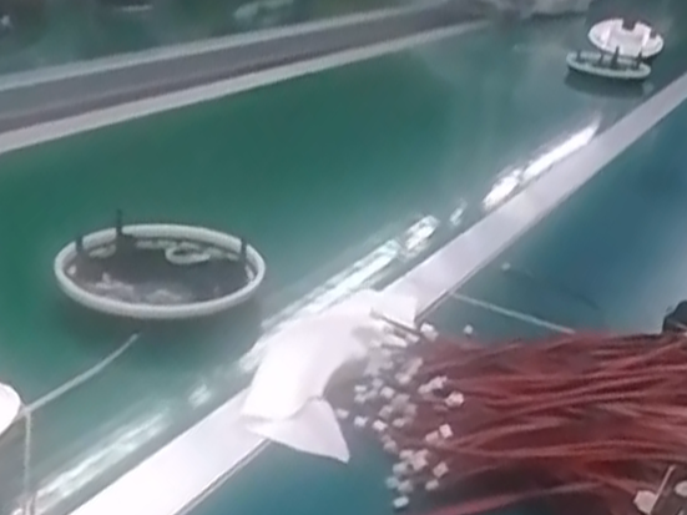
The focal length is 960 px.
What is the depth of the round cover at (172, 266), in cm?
65.1
